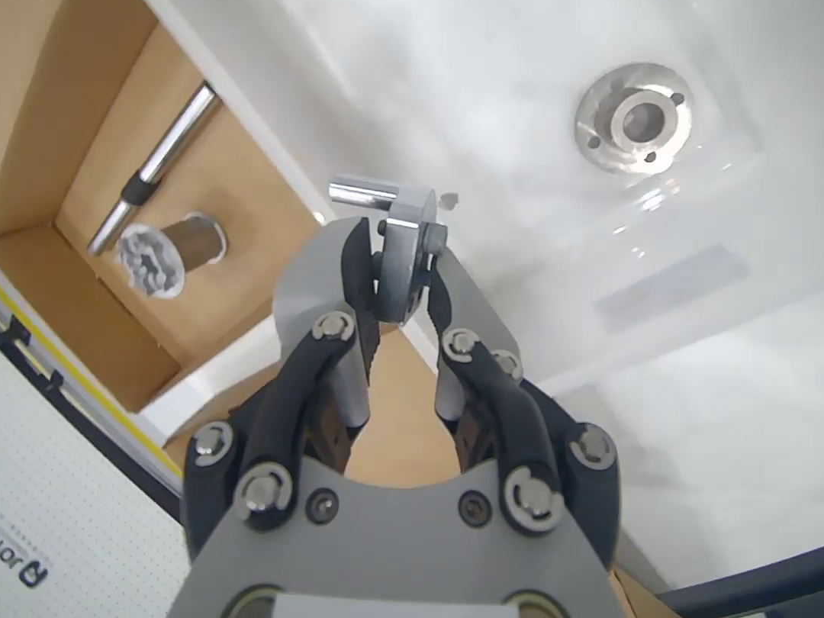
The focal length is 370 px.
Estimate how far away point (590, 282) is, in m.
0.23
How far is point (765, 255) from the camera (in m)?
0.19
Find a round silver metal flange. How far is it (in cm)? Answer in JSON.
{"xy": [632, 124], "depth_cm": 18.8}
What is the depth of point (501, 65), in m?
0.20
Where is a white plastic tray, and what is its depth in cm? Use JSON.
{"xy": [419, 17], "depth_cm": 19.8}
